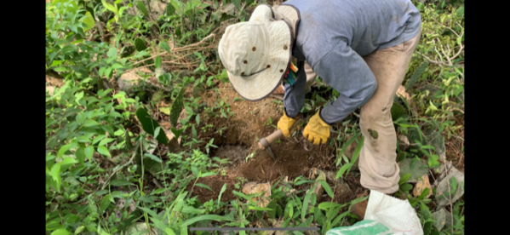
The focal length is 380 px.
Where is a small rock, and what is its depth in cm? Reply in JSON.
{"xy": [448, 186], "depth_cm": 163.6}
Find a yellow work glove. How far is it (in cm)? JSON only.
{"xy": [317, 130], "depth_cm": 158.1}
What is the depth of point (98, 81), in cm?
198.3
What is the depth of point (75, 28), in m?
1.64
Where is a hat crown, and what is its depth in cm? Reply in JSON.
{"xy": [244, 48], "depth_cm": 121.4}
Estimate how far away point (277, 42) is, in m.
1.26
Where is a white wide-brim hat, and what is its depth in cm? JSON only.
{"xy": [256, 54], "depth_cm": 124.5}
